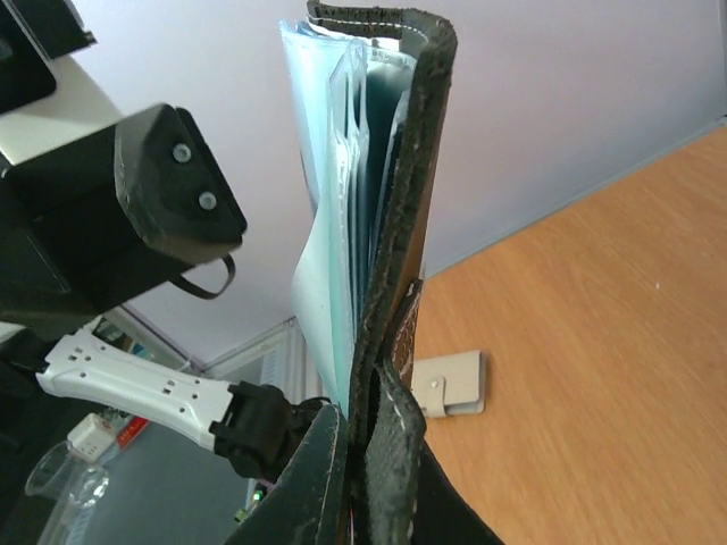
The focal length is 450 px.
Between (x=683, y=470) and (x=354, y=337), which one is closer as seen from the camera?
(x=354, y=337)

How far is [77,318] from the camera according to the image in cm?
17.6

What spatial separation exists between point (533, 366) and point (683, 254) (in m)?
0.211

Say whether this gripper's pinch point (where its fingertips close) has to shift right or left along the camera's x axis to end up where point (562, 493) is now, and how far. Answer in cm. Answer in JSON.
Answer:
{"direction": "right", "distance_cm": 18.1}

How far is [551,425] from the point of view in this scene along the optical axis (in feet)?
1.457

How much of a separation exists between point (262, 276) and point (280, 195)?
6.13 inches

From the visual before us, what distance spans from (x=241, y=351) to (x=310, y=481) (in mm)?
821

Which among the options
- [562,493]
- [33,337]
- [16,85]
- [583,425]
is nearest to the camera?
[16,85]

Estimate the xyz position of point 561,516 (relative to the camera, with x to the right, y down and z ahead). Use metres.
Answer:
(0.175, 0.215, 0.384)

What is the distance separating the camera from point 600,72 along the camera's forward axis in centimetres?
62.1

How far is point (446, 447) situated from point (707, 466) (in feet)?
0.753

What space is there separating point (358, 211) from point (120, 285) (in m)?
0.165

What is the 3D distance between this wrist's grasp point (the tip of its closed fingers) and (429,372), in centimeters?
47.4

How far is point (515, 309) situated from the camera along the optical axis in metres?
0.572

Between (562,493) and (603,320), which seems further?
(603,320)

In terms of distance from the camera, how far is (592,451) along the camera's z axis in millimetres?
407

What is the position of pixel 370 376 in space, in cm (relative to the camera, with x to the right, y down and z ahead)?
(0.2, 1.7, 7.3)

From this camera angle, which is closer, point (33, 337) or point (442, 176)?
point (33, 337)

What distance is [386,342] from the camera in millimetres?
72

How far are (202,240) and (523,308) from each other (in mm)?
487

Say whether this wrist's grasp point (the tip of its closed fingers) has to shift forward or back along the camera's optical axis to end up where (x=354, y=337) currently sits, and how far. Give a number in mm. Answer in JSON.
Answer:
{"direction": "back", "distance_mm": 20}

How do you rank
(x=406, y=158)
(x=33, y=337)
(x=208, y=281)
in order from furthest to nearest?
(x=208, y=281)
(x=33, y=337)
(x=406, y=158)

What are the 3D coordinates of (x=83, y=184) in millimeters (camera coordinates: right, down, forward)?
(-110, -34, 176)

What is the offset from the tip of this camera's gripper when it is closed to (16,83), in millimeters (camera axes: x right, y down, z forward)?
(-132, -105, 74)

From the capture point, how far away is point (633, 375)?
0.435 metres

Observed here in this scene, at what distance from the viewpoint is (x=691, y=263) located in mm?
486

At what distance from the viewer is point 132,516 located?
678mm
